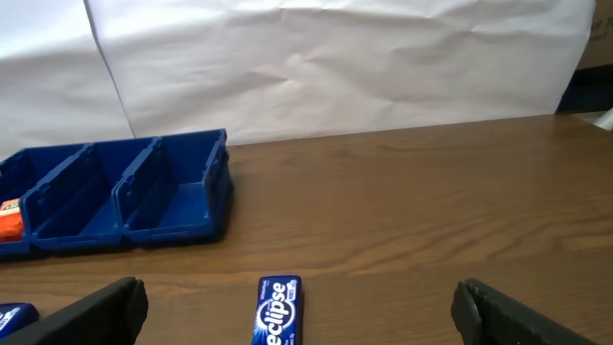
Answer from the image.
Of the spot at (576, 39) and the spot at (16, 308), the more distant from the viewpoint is the spot at (576, 39).
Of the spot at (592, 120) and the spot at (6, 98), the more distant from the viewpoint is the spot at (592, 120).
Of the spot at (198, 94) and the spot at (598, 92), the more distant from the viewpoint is the spot at (598, 92).
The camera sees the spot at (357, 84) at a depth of 58.2 cm.
